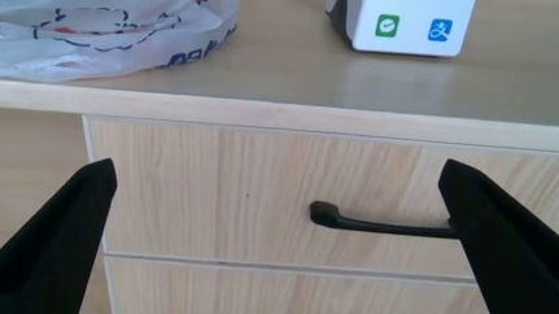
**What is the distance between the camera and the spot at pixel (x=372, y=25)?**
approx. 35.1 cm

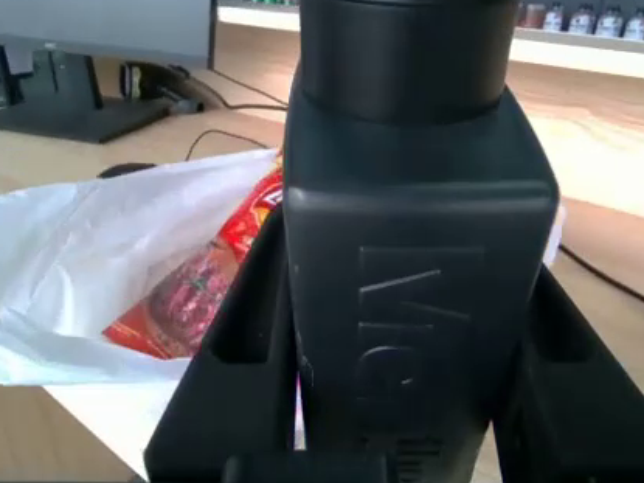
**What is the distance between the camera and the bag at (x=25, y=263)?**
approx. 29.7 cm

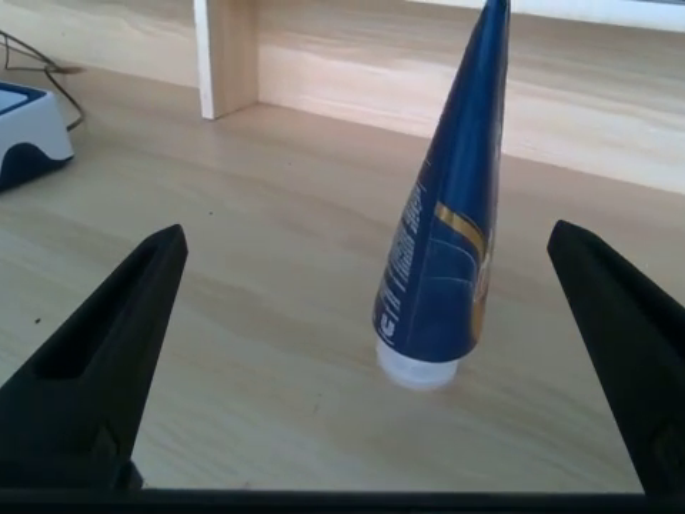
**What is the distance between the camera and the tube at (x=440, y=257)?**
approx. 18.5 cm

